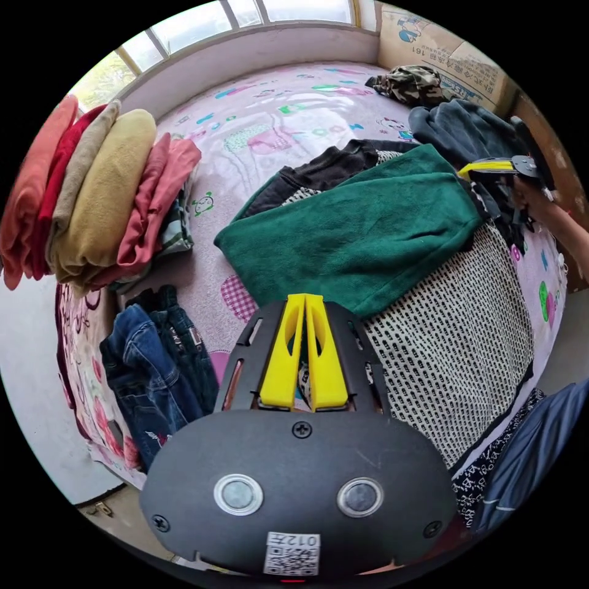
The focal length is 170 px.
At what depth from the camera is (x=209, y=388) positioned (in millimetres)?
234

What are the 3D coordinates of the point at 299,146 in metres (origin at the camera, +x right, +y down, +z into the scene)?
(0.005, -0.349, 0.303)

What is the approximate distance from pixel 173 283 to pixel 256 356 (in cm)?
31.3

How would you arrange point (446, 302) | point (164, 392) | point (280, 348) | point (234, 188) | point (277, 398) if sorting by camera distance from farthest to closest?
point (234, 188) → point (446, 302) → point (164, 392) → point (280, 348) → point (277, 398)

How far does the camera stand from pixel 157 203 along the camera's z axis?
20.7 centimetres

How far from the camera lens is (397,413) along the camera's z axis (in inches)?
7.84

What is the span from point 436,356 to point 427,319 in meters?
0.058

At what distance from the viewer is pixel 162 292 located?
26.2cm

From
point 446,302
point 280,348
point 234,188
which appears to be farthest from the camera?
point 234,188

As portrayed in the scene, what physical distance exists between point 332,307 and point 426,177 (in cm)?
35.1

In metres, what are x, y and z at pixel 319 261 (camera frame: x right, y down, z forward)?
(0.028, -0.050, 0.220)

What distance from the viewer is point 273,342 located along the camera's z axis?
8.7cm

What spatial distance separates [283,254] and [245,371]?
177mm

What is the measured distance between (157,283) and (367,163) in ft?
1.621

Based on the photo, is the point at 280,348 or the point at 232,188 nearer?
the point at 280,348

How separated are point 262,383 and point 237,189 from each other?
0.365 metres

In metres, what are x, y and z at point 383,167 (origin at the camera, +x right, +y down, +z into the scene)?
(0.163, -0.253, 0.247)

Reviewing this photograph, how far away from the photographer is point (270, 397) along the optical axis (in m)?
0.063

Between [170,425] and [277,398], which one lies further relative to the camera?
[170,425]

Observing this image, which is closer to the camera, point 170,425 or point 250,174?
point 170,425

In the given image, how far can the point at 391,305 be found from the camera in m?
0.222

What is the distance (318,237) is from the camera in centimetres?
22.6

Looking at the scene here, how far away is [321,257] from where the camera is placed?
221 millimetres
